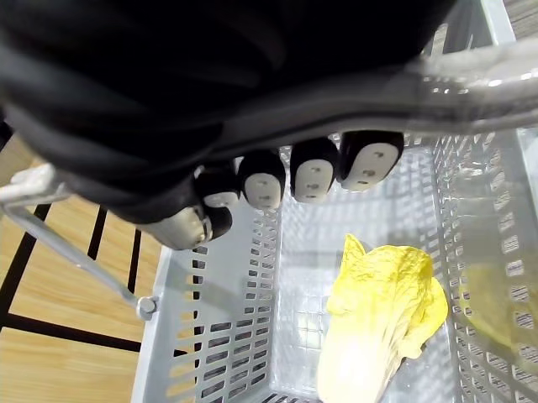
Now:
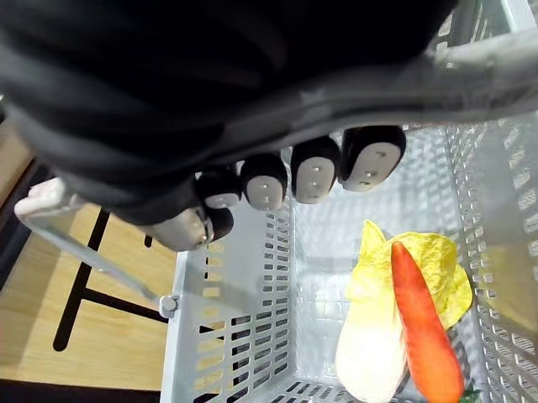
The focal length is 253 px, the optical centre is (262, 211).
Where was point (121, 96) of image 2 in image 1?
on the gripper
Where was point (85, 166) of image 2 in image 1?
on the gripper
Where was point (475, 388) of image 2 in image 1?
out of view
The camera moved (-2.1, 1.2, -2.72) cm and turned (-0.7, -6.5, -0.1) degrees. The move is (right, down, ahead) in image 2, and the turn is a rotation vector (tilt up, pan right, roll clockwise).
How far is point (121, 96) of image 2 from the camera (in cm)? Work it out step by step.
Same point in image 1: it moves with the camera, so can't triangulate
Estimated depth ~ 4.7 cm
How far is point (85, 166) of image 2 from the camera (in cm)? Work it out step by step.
Same point in image 1: it moves with the camera, so can't triangulate
Estimated depth ~ 5.6 cm
